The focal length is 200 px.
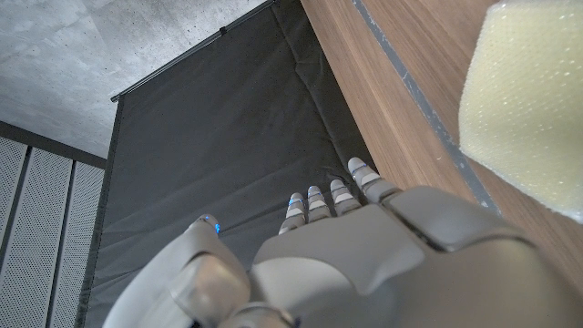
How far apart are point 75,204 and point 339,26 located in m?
1.60

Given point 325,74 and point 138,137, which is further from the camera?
point 138,137

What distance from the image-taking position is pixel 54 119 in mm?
1074

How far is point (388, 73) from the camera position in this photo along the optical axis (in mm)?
280

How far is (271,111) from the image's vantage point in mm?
608

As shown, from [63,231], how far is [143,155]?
85.3 cm

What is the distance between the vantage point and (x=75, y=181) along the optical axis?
3.969 feet

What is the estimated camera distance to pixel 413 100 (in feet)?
0.80

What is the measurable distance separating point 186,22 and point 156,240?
78.0 centimetres

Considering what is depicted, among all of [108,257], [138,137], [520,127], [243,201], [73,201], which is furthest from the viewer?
[73,201]

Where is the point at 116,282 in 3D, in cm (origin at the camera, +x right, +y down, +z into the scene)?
(-45.9, 28.0, 54.4)

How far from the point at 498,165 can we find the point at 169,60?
1.14m

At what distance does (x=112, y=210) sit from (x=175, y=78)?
0.51 m

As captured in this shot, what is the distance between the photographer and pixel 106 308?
1.713 feet

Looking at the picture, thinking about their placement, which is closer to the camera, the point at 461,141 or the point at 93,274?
the point at 461,141

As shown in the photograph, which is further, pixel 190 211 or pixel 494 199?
pixel 190 211

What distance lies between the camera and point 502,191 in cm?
16.6

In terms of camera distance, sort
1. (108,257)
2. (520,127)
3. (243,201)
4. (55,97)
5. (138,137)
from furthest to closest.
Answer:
1. (55,97)
2. (138,137)
3. (108,257)
4. (243,201)
5. (520,127)

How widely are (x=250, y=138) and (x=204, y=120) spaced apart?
20.6 cm

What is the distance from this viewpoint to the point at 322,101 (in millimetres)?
567

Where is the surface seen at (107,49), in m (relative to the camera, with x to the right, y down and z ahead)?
(-0.755, -0.461, 0.851)

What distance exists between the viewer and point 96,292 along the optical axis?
1.806 ft

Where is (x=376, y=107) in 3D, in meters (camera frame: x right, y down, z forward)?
(0.158, -0.101, 0.356)
